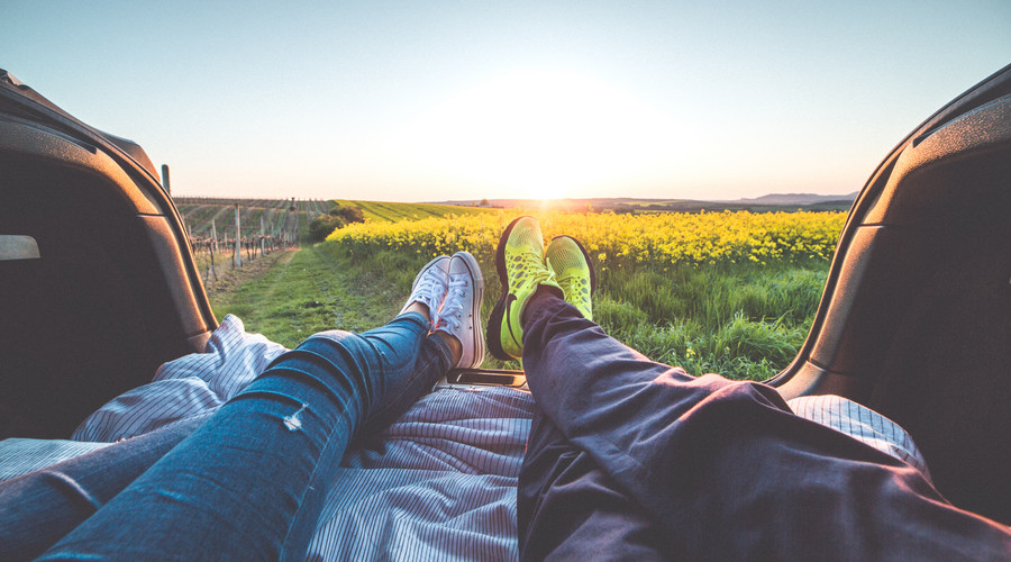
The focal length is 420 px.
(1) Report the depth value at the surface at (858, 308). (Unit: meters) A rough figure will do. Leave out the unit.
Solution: 0.52
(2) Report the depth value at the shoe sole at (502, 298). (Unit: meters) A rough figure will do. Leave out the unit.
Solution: 0.86
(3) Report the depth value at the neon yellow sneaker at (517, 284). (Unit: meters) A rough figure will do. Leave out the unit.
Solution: 0.82
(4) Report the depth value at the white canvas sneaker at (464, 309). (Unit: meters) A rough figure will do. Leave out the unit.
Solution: 0.84
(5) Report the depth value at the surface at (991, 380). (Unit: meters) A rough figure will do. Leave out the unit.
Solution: 0.45
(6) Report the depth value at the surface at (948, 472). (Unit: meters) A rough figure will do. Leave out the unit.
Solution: 0.46
